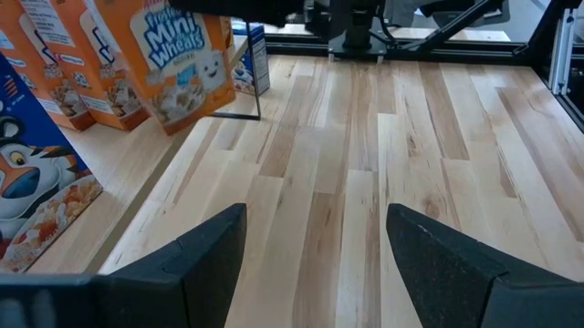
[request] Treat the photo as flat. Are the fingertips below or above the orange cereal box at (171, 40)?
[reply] Below.
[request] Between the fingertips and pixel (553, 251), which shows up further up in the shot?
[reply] The fingertips.
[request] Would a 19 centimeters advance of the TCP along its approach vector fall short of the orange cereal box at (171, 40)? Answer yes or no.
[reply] No.
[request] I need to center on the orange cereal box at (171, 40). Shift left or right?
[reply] Left.
